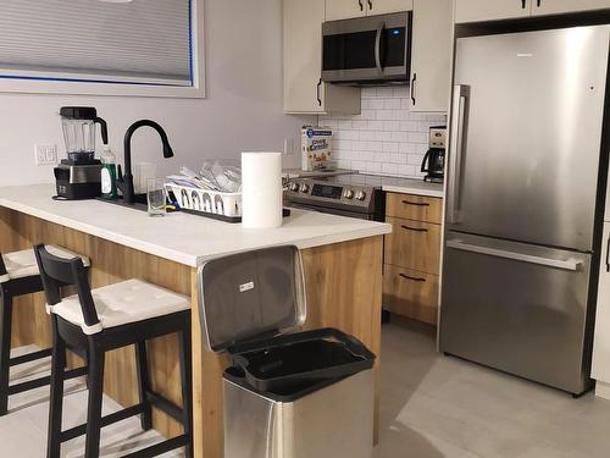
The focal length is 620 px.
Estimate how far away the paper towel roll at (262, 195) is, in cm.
225.4
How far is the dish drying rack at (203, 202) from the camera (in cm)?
253.7
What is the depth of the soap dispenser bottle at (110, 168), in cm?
296.5
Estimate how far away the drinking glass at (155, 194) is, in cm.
262.1
